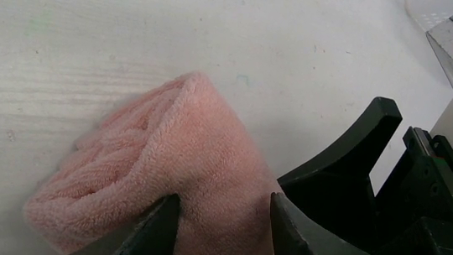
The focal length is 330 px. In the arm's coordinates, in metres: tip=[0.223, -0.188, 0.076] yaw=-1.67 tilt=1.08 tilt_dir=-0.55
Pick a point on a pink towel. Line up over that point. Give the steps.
Pink towel: at (178, 141)
Where the gripper would land: (153, 189)
Gap right in the picture: about -0.022 m (measured parallel to the ground, though from here the point appears right of the landing spot)
Gap up in the picture: about 0.024 m
Picture right, in the arm's axes = (cos(yaw), sin(yaw)) = (cos(-1.67), sin(-1.67)) = (-0.099, -0.995)
Picture up, in the arm's axes = (-sin(yaw), cos(yaw)) = (0.995, -0.099)
Move = gap right * picture right + gap up * picture up = -0.022 * (-0.099, -0.995) + 0.024 * (0.995, -0.099) = (0.026, 0.020) m
New position = tip + move = (0.223, -0.188) + (0.026, 0.020) = (0.249, -0.168) m
Length of the move = sqrt(0.026^2 + 0.020^2) = 0.033 m
Lined up before moving (within 0.02 m)? 0.033 >= 0.02, so no
